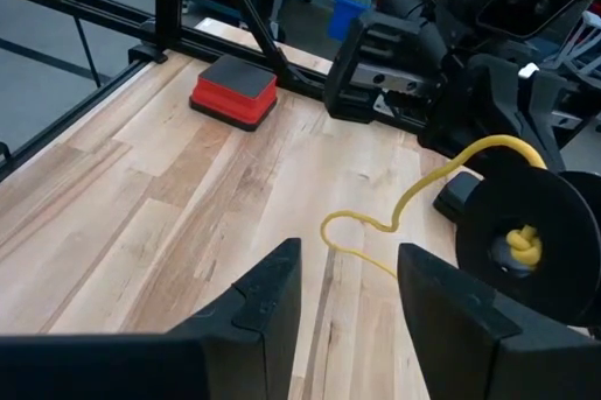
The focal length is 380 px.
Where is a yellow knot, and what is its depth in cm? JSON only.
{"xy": [526, 247], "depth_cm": 14.6}
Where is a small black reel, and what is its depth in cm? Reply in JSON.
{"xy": [586, 285], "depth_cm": 12.6}
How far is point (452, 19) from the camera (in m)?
0.222
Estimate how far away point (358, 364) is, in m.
0.370
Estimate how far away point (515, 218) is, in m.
0.155
